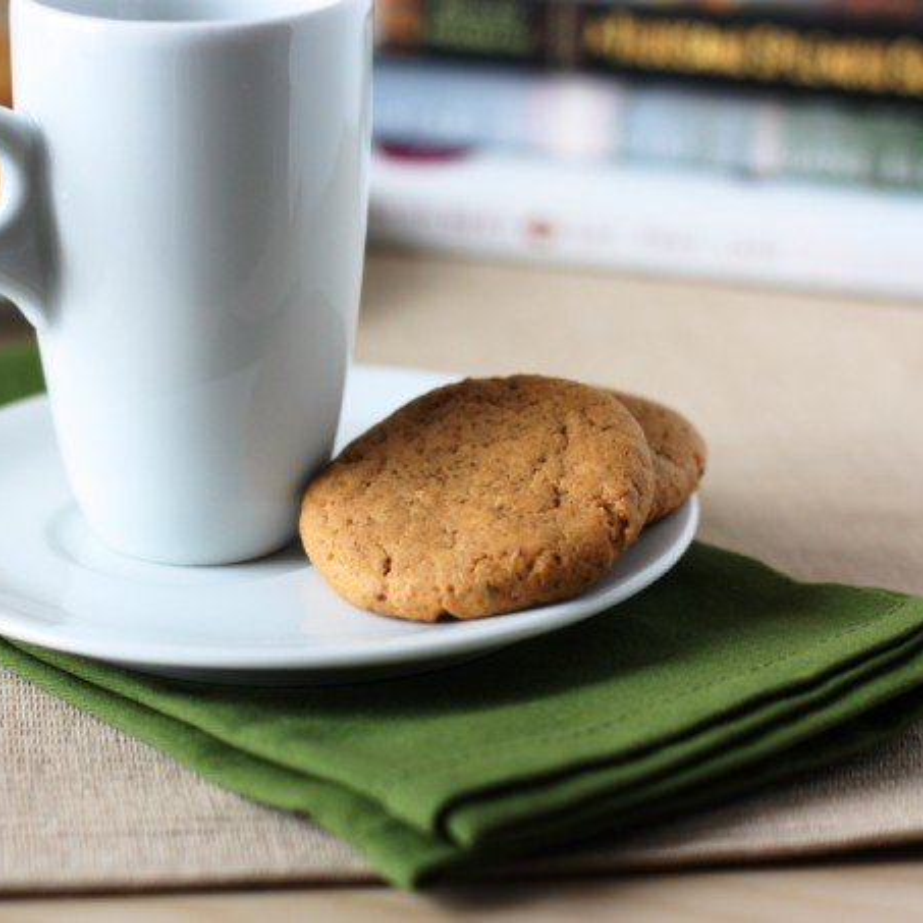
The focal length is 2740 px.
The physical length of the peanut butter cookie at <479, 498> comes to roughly 6.1 cm.
